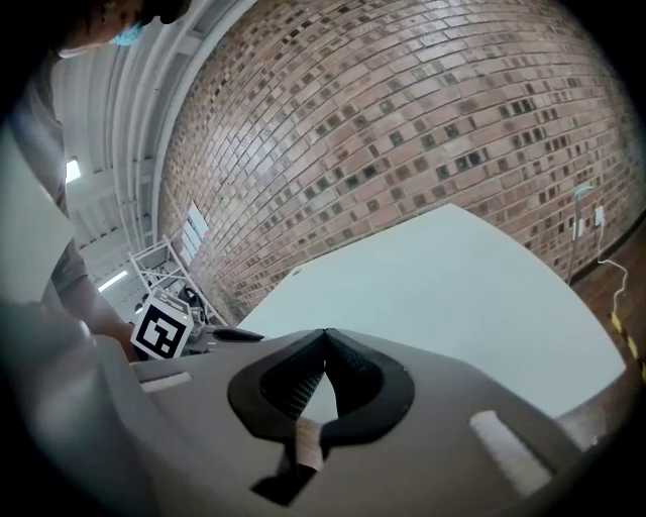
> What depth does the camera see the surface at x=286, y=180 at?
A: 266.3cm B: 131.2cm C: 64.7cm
C
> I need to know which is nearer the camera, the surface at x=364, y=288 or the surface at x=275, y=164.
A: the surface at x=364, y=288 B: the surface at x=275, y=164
A
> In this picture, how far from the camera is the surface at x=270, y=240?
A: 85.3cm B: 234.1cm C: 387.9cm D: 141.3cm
A
